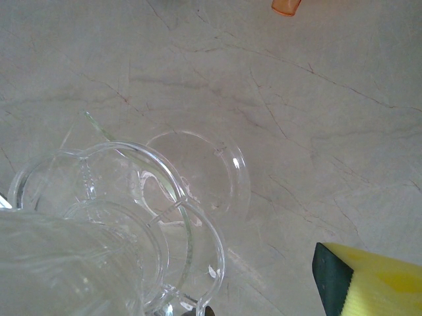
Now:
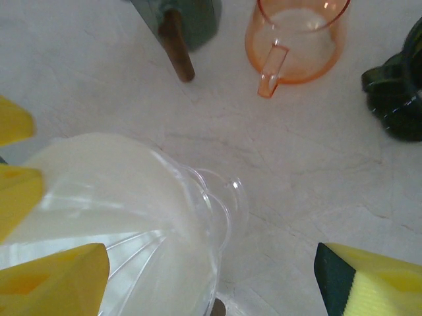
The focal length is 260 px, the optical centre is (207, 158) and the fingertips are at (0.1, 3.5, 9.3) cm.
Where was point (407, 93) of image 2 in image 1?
out of view
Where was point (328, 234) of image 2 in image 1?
[357, 221]
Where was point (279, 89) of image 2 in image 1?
[303, 4]
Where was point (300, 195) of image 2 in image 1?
[323, 169]
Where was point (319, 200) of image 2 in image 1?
[350, 175]
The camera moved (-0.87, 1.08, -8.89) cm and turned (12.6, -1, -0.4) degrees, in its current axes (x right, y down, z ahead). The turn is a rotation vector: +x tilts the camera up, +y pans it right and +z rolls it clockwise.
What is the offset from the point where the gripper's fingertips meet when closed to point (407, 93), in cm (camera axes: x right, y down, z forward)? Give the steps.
Match in image 1: out of view, so can't triangulate
Depth ≈ 20.9 cm
Right of the camera ≈ 16.2 cm
Down from the camera ≈ -5.4 cm
From the fingertips = (right, down, depth) - fingertips = (16.2, -5.4, 20.9) - (0.1, 3.5, 9.3) = (16.1, -8.9, 11.6) cm
Would closing now pinch that exact spot? no
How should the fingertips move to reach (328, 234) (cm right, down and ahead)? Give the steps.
Match in image 1: (357, 221)
Lens distortion: small
Without the rotation = (357, 221) rotated by (-12.6, 1, 0.4) degrees = (375, 288)
Shift in y = 288 - 234 = 54 px
Pixels from centre = 288 - 158 = 130 px
Depth = (focal length × move down - pixels from centre × move ahead) / shift = (260 × 1.08 - 130 × (-8.89)) / 54 = (280.8 - (-1155.7)) / 54 = 1436.5 / 54 = 26.6 cm
Right of the camera = (x - centre x) × depth / focal length = (328 - 207) × 26.6 / 260 = 12.4 cm
Down from the camera = (y - centre y) × depth / focal length = (234 - 158) × 26.6 / 260 = 7.8 cm
From the fingertips = (right, down, depth) - fingertips = (12.4, 7.8, 26.6) - (0.1, 3.5, 9.3) = (12.3, 4.3, 17.3) cm
Would closing now pinch that exact spot? no
